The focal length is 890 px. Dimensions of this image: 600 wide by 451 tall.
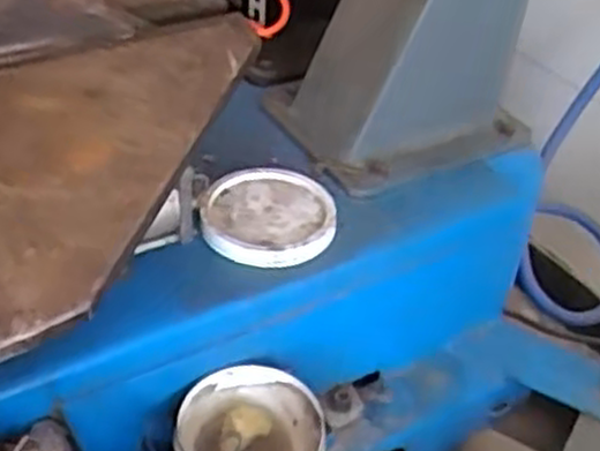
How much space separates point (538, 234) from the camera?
138.0 centimetres

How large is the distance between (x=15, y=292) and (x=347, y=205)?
437mm

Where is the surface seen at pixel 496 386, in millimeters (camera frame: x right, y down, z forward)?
(211, 173, 947)

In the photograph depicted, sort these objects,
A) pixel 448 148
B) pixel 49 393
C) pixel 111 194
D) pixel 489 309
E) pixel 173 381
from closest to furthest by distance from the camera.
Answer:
pixel 111 194, pixel 49 393, pixel 173 381, pixel 448 148, pixel 489 309

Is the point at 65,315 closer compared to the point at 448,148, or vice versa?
the point at 65,315

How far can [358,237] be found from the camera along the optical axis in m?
0.858

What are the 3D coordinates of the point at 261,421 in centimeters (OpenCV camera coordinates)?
(-3.3, 17.0, 77.0)

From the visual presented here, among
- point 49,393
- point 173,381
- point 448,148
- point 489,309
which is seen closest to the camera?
point 49,393

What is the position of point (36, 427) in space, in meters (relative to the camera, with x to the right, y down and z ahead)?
(-0.201, 0.154, 0.682)

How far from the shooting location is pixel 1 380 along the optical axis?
2.165 feet

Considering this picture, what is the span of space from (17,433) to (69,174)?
230 millimetres

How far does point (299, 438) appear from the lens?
2.507 feet

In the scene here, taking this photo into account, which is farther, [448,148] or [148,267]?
[448,148]

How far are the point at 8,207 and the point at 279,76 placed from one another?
534 mm

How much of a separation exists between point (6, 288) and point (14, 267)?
2.1 centimetres

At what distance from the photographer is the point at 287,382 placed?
785mm

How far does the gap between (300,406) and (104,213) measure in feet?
1.013

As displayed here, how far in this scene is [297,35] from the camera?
1.124m

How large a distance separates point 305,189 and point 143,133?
0.903 ft

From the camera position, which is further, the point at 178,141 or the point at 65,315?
the point at 178,141

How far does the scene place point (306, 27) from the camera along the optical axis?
1.137 metres

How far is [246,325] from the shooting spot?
774 mm

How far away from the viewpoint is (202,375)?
0.771 meters
